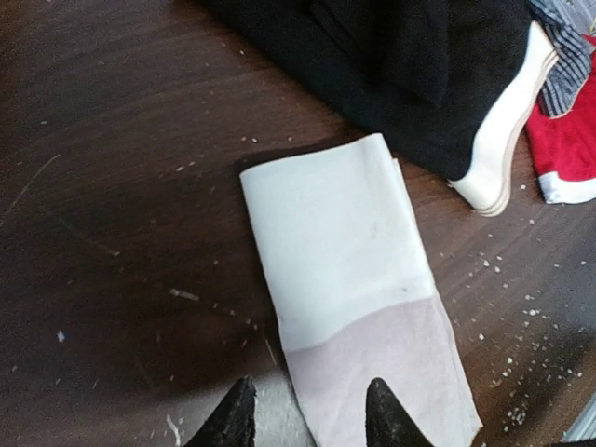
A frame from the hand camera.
Question: Length of the straight line joining pixel x=370, y=172 and pixel x=214, y=40 in centimeters? Tell me briefly.
Answer: Roughly 9.8 centimetres.

Question: From this vantage point, how far off is pixel x=214, y=40 in centimeters? Tell me briefly.
Answer: 12.7 centimetres from the camera.

Question: For this image, determine the depth of pixel x=395, y=378. Answer in centimeters. Tell me briefly.
Answer: Its depth is about 13.5 centimetres.

Question: Who's closer to the camera, pixel x=404, y=279 or pixel x=397, y=155? Tell me briefly.
Answer: pixel x=404, y=279

Question: Taking depth into account, what's the distance between pixel x=397, y=155 and pixel x=290, y=197 in centimeters? Tell me briefly.
Answer: 6.4 centimetres or so.

Question: Distance of pixel x=290, y=197 from camera < 8.8 centimetres? Answer yes or no.
Answer: no

